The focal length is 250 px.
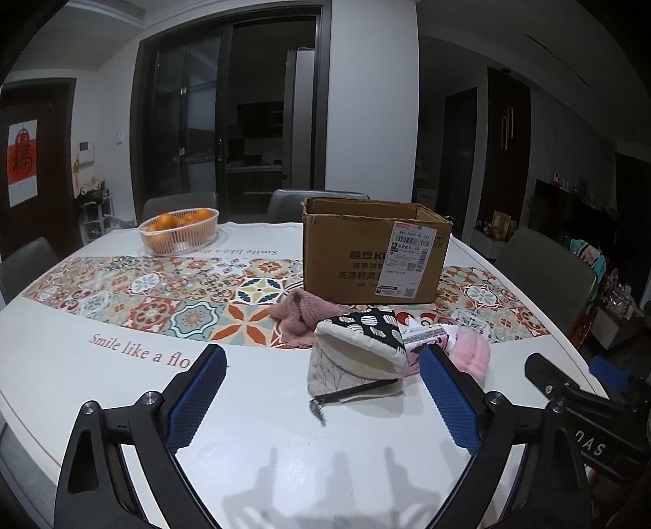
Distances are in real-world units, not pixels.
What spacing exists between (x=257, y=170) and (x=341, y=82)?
89.50 inches

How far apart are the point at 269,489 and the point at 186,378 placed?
166mm

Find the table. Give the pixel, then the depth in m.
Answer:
[122,366], 0.247 m

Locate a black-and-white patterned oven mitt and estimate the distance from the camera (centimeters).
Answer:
[359, 346], 22.2 centimeters

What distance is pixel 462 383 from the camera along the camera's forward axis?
7.5cm

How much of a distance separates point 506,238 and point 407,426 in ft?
8.72

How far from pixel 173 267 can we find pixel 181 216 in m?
0.32

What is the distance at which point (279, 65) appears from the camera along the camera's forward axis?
2586mm

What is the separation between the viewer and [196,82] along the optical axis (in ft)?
4.12

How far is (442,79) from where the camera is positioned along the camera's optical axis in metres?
2.45

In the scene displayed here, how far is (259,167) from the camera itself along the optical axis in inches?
126.63

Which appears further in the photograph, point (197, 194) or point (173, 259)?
point (197, 194)

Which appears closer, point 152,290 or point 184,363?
point 184,363

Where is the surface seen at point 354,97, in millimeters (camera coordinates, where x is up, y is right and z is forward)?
(1123, 198, 1265)

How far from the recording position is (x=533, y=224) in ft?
6.72

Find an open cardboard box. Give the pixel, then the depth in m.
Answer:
(376,252), 0.368 m

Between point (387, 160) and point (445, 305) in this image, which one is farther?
point (387, 160)

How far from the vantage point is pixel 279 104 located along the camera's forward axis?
294.9 centimetres

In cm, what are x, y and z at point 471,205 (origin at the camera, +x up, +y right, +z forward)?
(82.2, 172.8, 244.8)

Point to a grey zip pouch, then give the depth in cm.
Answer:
(345, 382), 25.2 cm

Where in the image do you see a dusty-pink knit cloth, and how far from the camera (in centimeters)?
[301, 317], 33.4 centimeters

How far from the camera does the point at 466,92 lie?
212.1cm
